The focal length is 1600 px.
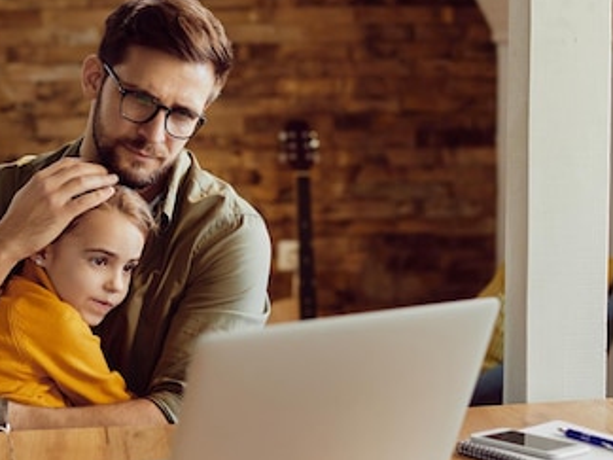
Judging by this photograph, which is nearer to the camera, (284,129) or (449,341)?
(449,341)

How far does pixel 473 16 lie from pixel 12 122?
1.61m

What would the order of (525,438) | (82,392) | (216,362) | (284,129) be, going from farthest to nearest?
(284,129) > (82,392) > (525,438) > (216,362)

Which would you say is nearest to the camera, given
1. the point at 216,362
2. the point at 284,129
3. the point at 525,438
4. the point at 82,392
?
the point at 216,362

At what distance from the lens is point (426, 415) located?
5.72 feet

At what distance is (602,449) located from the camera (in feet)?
6.63

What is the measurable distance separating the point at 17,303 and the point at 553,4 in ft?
3.08

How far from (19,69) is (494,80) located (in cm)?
162

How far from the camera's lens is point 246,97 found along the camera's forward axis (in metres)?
5.41

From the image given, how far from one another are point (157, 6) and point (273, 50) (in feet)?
9.52

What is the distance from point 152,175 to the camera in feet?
8.41

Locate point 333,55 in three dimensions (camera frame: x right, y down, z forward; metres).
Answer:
(0.09, -0.59, 5.46)

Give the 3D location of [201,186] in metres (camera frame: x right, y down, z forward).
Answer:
(-0.17, -0.07, 2.60)

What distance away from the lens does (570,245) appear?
2351mm

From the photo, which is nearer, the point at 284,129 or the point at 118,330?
the point at 118,330

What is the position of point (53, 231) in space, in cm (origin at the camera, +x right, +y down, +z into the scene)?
(-39, 0, 244)

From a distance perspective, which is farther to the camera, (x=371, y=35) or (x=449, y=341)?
(x=371, y=35)

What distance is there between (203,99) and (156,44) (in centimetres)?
12

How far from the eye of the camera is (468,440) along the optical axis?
205 cm

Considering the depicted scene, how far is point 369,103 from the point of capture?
5.49 meters

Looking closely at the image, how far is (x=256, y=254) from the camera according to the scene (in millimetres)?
2566

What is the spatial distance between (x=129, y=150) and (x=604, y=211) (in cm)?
74

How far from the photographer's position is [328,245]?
18.0ft
